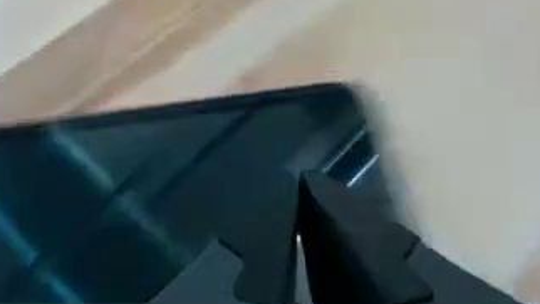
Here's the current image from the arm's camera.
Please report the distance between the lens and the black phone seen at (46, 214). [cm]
It's about 14.4 cm away.
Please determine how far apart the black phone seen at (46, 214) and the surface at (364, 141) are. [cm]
It comes to 9.5 cm.
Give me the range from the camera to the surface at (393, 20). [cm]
It's 19.6 cm away.
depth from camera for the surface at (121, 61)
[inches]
Somewhere near 6.8 in.
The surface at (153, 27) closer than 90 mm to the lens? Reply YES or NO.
NO
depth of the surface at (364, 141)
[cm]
I'd estimate 17.1 cm.
